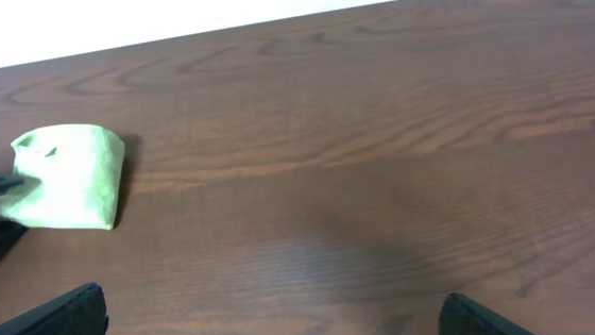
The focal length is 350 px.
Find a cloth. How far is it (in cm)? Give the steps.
Pixel: (67, 154)
Endpoints: (53, 226), (56, 125)
Size in pixels = √((56 − 53)² + (226 − 125)²) = 101 px
Physical size ≈ 12.0 cm
Distance = focal length × physical size / size in pixels = 350 × 12.0 / 101 = 41.6 cm
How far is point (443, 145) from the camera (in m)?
0.412
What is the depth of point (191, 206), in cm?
40.8
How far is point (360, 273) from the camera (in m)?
0.337
